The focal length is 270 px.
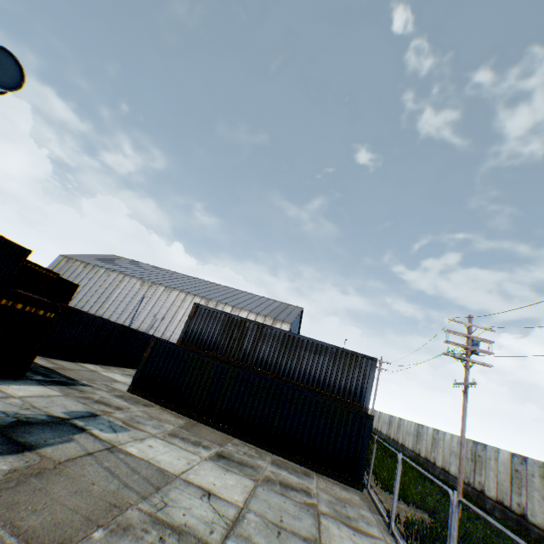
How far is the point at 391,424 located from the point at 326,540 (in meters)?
38.0

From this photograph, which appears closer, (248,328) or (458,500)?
(458,500)

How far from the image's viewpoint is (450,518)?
566 cm

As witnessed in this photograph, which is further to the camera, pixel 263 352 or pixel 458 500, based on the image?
pixel 263 352

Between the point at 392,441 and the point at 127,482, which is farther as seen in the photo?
the point at 392,441

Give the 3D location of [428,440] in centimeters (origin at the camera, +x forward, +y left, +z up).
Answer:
(2614, -1507, -1622)

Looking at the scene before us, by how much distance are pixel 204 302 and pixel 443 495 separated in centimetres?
3774

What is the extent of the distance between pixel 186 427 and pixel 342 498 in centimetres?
670

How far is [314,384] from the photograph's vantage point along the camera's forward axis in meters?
15.8

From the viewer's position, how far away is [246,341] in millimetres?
17266

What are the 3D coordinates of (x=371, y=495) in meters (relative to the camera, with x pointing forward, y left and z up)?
(11.50, -4.19, -9.43)

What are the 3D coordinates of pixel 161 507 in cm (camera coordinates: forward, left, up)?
(568, 231, -492)

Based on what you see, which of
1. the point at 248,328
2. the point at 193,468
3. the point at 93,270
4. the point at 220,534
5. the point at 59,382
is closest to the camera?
the point at 220,534

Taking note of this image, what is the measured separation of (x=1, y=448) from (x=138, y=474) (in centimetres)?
291

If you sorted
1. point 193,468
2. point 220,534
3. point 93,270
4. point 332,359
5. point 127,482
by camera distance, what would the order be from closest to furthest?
point 220,534, point 127,482, point 193,468, point 332,359, point 93,270

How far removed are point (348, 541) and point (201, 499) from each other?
3985 millimetres

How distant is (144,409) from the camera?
12.4 m

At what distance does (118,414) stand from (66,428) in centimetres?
291

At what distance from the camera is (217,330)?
17.8 metres

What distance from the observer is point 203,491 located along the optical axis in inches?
273

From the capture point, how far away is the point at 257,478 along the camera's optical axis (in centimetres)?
898

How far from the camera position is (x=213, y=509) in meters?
6.30

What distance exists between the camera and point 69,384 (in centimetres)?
1209
